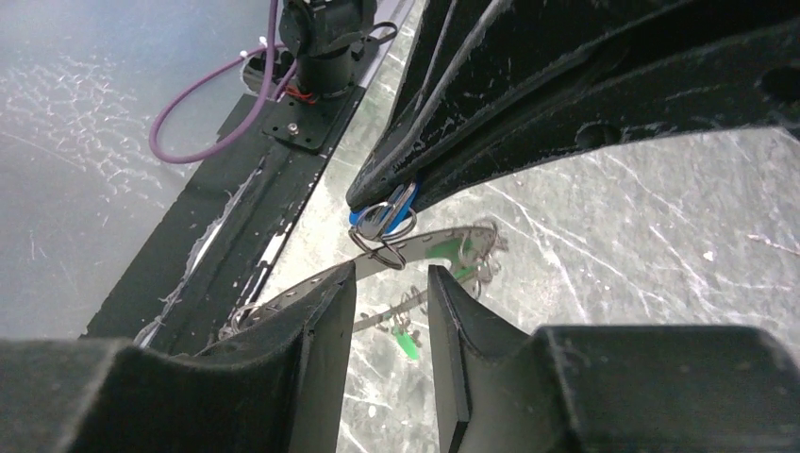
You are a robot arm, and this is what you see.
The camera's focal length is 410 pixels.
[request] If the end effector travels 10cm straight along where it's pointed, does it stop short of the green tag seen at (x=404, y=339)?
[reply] No
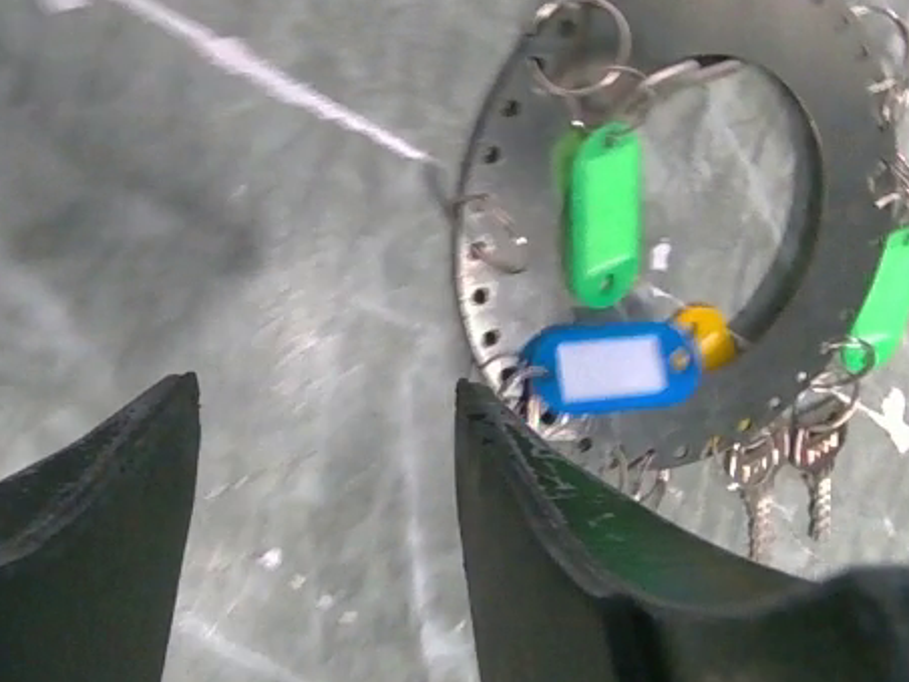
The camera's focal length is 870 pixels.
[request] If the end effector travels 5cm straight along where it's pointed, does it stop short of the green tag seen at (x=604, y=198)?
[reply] Yes
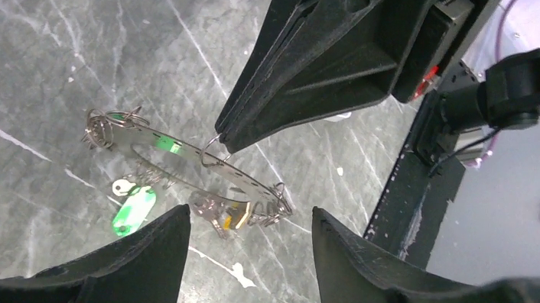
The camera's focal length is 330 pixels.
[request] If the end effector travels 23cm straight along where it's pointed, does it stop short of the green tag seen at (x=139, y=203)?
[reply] No
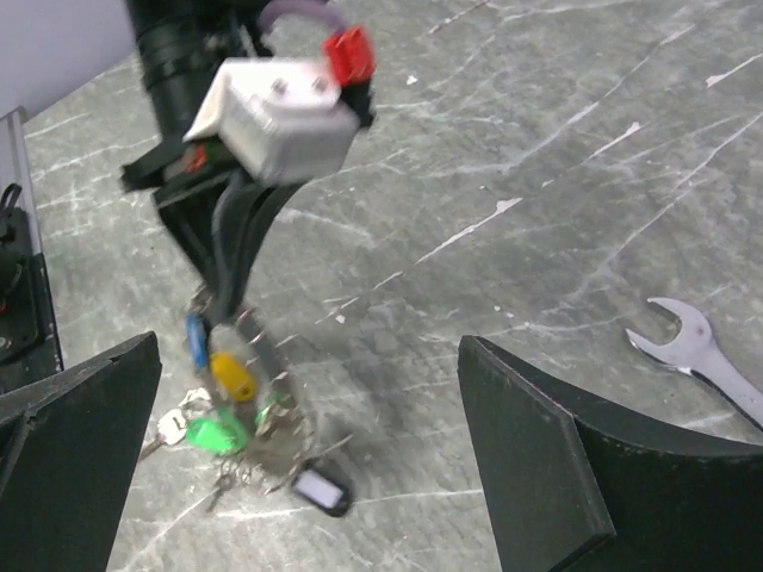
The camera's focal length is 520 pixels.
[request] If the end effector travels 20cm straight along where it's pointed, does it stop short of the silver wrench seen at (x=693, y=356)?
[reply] No
